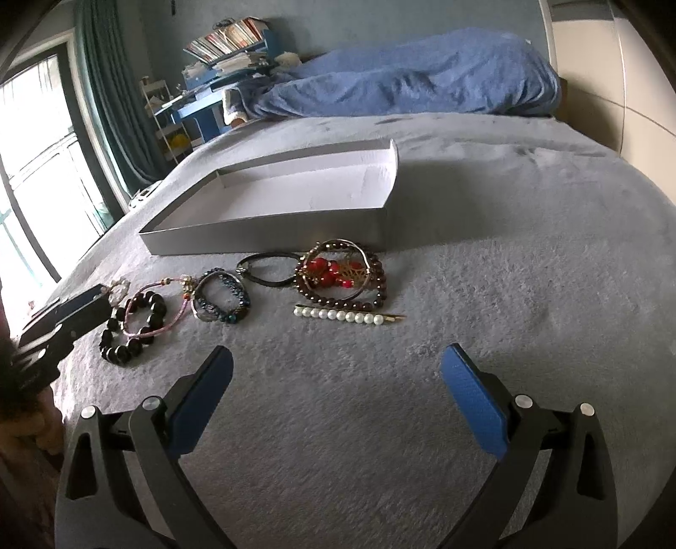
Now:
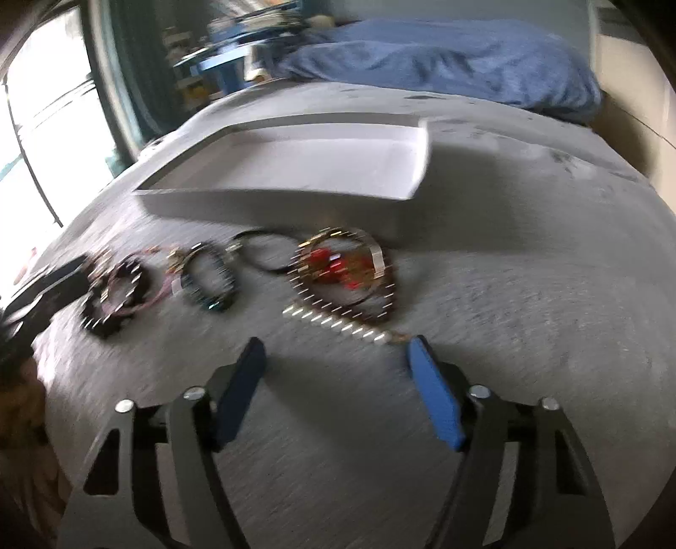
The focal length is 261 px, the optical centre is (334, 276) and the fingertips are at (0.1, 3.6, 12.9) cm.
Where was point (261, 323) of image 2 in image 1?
[275, 324]
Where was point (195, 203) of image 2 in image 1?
[198, 239]
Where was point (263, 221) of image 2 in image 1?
[263, 246]
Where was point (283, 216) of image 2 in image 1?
[280, 239]
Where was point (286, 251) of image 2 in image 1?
[287, 267]
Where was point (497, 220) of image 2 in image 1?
[466, 215]
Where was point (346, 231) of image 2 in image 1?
[335, 242]
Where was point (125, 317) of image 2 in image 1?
[146, 340]
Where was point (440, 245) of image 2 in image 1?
[418, 243]
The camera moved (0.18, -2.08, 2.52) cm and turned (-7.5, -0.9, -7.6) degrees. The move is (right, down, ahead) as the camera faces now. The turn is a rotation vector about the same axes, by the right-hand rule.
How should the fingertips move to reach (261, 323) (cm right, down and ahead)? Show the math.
Same point in image 1: (275, 324)
Lens distortion: small
Without the rotation = (275, 324) rotated by (7.5, 0.9, 7.6) degrees = (277, 282)
Shift in y = 282 - 323 = -41 px
Pixels from centre = 282 - 276 = 6 px
Depth = (focal length * move down - pixels from centre * move ahead) / shift = (261 * (-2.08) - 6 * 2.52) / (-41) = (-542.88 - 15.12) / (-41) = -558 / (-41) = 13.6 cm
Right of the camera: about -4.0 cm
Down from the camera: about 2.5 cm
Offset = (right, down, depth) - fingertips = (-4.0, 2.5, 13.6) - (0.1, 3.6, 12.9) = (-4.1, -1.1, 0.7) cm
Between the fingers? maybe
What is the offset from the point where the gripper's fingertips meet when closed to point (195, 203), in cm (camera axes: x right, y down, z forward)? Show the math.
Same point in image 1: (198, 239)
Lens distortion: too large to triangulate
Depth: about 19.0 cm
Right of the camera: about -11.6 cm
Down from the camera: about -6.1 cm
Offset = (right, down, depth) - fingertips = (-11.6, -6.1, 19.0) - (0.1, 3.6, 12.9) = (-11.7, -9.7, 6.1) cm
Between the fingers? no
